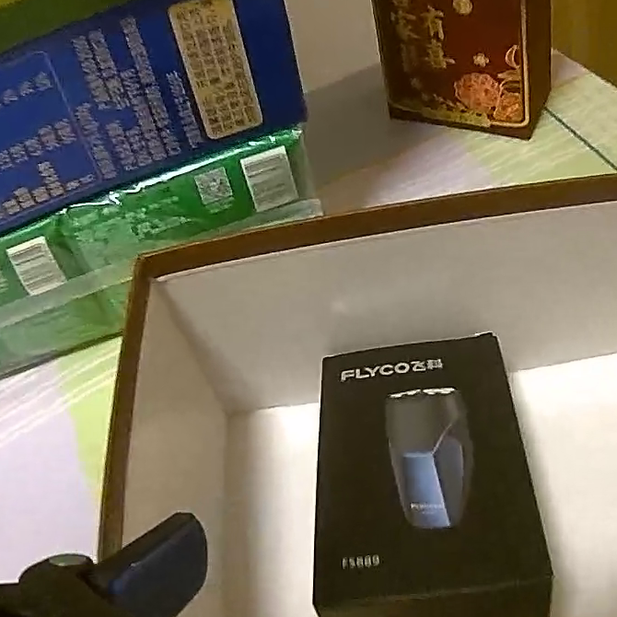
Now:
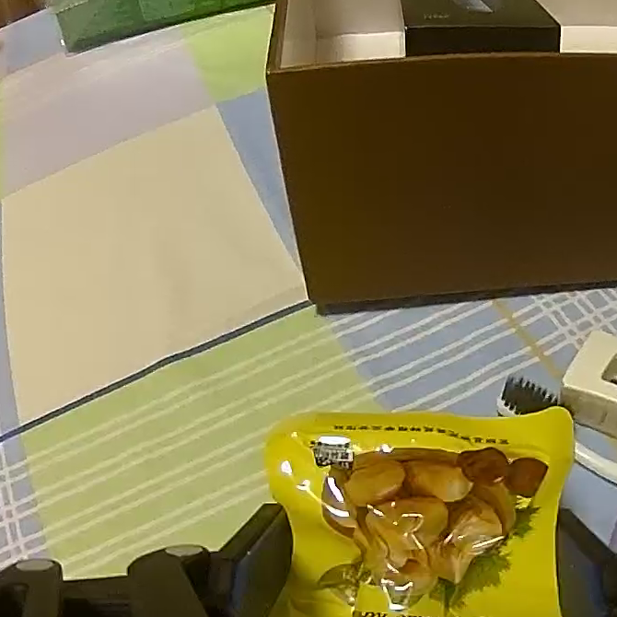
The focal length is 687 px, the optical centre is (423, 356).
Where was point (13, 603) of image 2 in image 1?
on the gripper
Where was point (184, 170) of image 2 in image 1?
out of view
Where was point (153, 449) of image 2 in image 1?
out of view
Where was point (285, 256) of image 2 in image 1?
out of view
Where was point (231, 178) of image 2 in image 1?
out of view
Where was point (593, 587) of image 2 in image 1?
on the gripper
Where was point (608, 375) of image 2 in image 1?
out of view
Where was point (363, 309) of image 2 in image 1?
out of view
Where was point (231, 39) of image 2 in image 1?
hidden
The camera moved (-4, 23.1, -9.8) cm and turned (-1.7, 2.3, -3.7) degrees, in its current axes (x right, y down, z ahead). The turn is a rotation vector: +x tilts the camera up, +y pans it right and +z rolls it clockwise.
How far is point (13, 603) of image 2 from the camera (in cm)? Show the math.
Match in image 1: it moves with the camera, so can't triangulate
Depth ≈ 8.0 cm
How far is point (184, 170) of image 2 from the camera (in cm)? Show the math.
Match in image 1: out of view, so can't triangulate
Depth ≈ 35.7 cm
